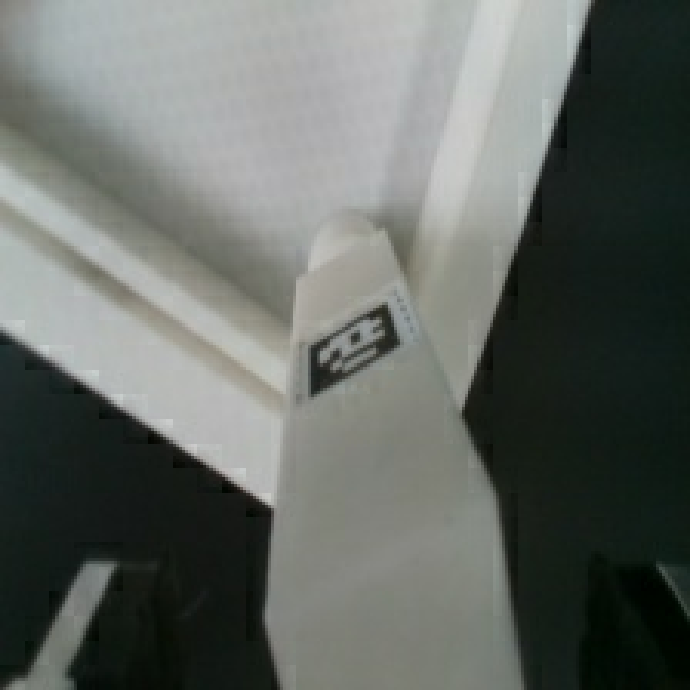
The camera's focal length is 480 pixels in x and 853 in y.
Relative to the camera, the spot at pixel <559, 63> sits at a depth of 16.2 cm.
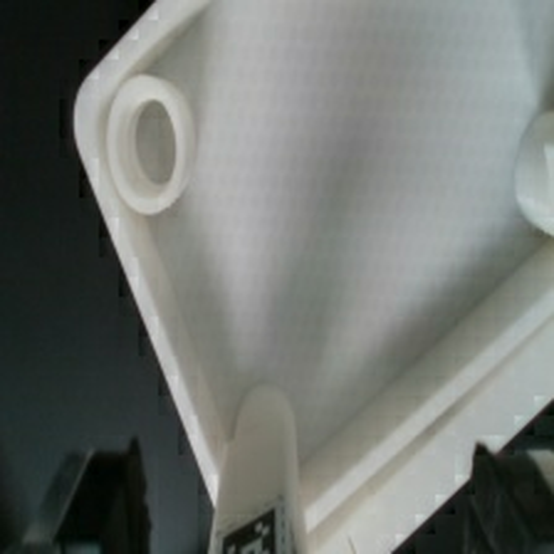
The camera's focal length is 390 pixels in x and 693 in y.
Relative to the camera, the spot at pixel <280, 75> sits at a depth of 18.9 cm.
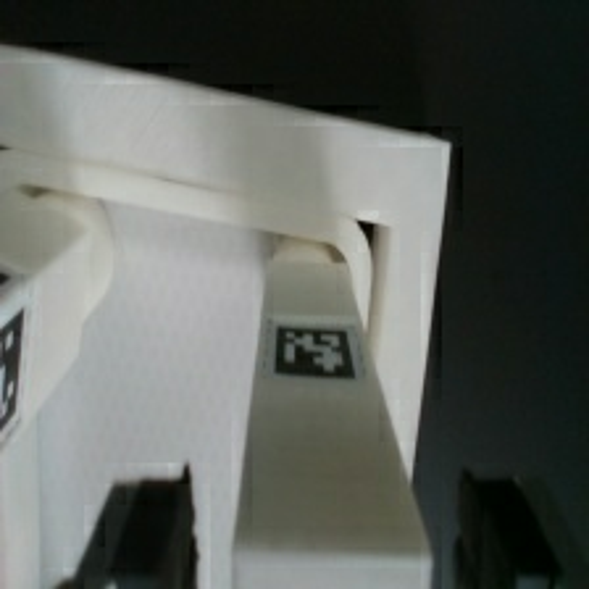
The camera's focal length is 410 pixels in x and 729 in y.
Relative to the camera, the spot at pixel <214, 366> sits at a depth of 19.6 cm.
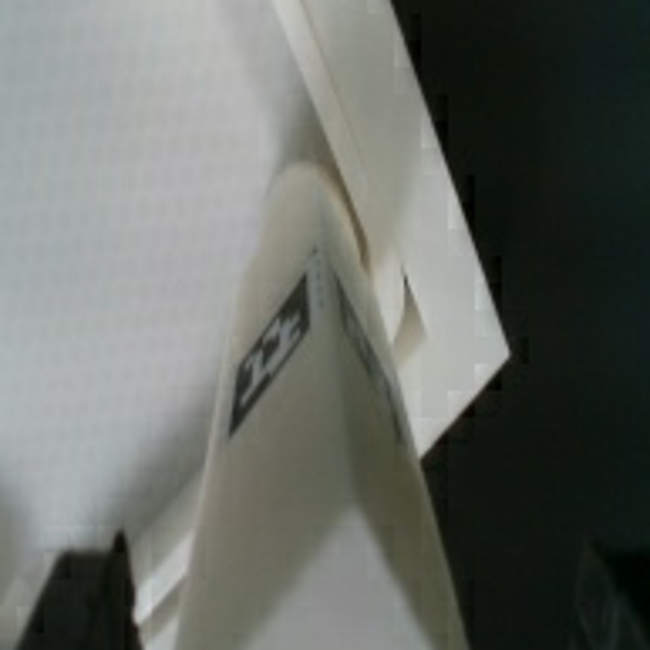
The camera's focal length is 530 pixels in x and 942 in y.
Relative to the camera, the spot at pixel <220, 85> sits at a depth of 17.5 cm.
